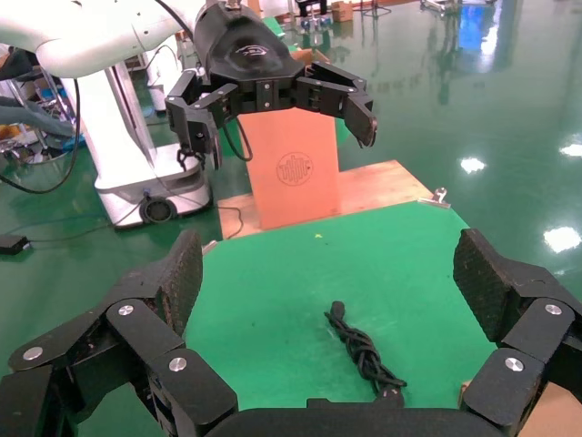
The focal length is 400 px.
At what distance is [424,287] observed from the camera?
67.6 centimetres

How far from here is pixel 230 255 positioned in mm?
785

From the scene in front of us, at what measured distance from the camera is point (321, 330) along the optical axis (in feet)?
2.04

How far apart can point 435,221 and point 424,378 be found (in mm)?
372

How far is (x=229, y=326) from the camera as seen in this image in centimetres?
63.9

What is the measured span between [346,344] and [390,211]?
37.7cm

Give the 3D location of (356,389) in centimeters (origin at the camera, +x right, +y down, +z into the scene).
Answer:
(9.0, 23.4, 53.7)

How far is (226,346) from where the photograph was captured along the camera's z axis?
60.8 centimetres

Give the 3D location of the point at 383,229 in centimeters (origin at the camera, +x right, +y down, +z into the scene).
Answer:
(19.3, 2.4, 81.9)

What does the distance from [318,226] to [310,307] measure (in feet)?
0.76

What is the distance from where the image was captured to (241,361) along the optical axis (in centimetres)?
58.4

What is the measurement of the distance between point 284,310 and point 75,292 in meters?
0.50

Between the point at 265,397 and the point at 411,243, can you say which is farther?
the point at 411,243

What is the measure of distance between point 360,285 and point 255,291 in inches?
7.28

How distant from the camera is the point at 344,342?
60.2cm

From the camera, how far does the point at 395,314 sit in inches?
25.08

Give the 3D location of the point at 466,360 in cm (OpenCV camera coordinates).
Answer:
(25.4, 20.4, 55.8)

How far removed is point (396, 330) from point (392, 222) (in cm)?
28.4

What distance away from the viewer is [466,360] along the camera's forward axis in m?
0.56

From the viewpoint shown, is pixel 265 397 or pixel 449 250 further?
pixel 449 250
